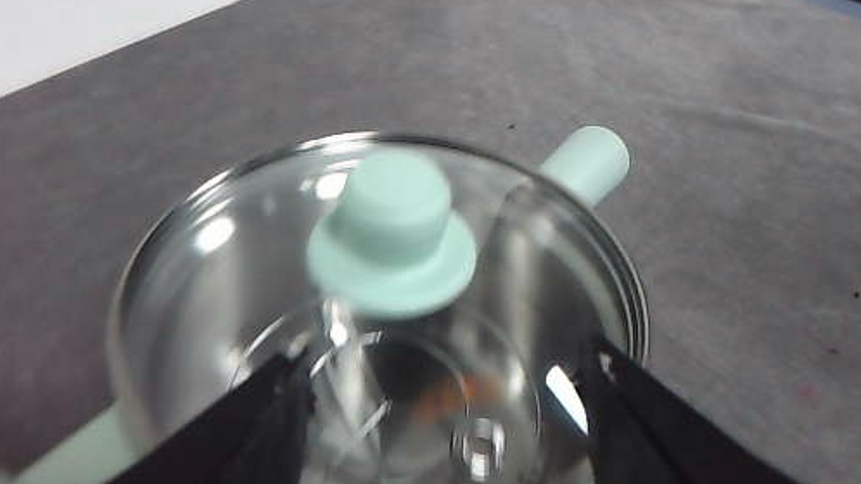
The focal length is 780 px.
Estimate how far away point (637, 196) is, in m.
0.516
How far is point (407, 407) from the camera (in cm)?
21.8
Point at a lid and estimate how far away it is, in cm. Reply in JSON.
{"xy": [443, 279], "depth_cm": 22.6}
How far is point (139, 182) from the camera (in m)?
0.492
